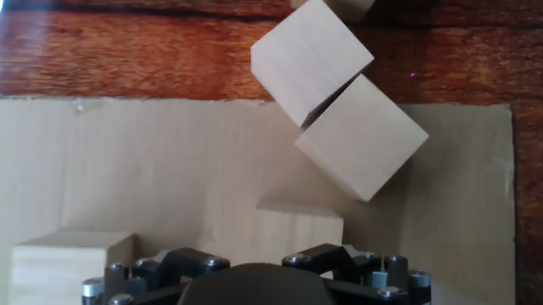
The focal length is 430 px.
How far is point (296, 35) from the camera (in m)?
0.291
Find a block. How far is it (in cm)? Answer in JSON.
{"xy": [310, 55], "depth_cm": 29.0}
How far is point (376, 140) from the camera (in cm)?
28.1
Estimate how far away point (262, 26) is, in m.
0.354
